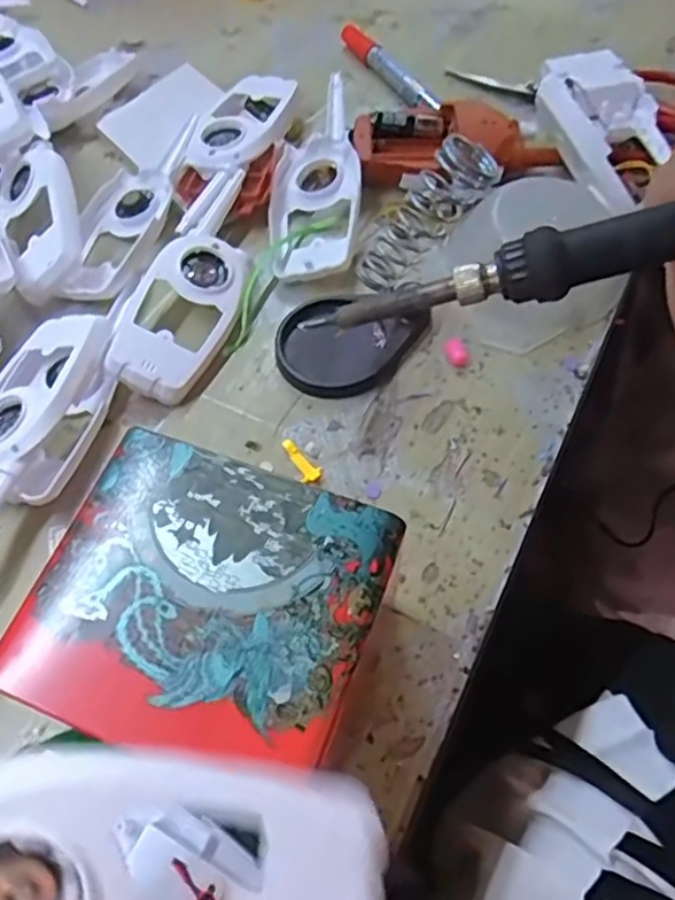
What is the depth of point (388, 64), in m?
0.54
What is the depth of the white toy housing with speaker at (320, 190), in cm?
46.7
